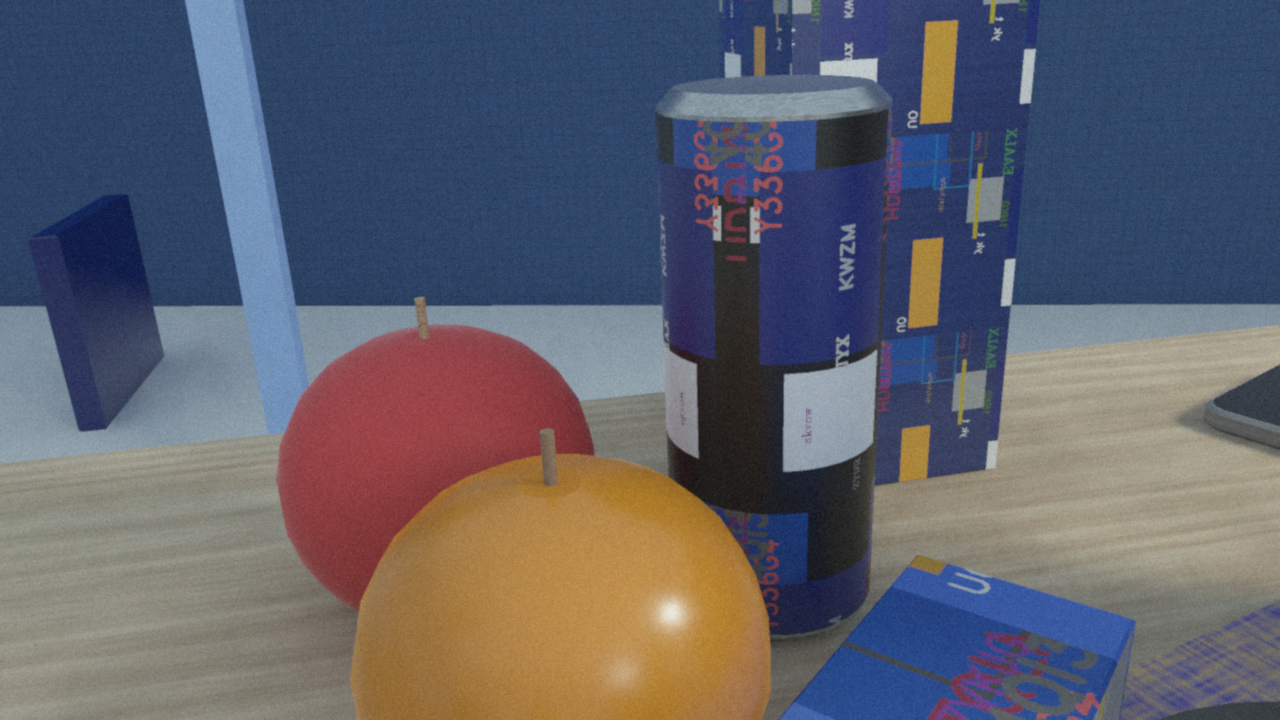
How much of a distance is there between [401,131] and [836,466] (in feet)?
7.909

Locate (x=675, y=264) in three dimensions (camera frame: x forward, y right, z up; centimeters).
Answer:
(22.3, 0.8, 2.2)

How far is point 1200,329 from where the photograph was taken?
7.268ft

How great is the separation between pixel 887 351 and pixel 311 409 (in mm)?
171

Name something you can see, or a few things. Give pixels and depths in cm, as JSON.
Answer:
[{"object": "can", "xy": [778, 324], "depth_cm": 21.4}]

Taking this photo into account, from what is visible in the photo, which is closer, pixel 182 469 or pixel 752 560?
pixel 752 560

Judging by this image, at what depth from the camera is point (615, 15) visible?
2310 millimetres

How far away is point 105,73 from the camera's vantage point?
2.516 m

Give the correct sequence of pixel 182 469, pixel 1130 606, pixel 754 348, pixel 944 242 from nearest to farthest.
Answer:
pixel 754 348 < pixel 1130 606 < pixel 944 242 < pixel 182 469

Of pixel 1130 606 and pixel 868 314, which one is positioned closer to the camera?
pixel 868 314

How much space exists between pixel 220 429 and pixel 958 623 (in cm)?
193.3

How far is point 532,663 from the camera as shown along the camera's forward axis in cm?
15.1

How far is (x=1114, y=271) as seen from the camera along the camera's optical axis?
2.376 metres

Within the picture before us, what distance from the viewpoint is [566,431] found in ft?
0.798

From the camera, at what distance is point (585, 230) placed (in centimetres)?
250.5

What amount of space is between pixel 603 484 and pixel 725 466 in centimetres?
5.9

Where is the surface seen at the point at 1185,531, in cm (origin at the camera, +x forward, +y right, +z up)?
(28.8, 16.0, -5.0)

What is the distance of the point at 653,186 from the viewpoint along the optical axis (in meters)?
2.443
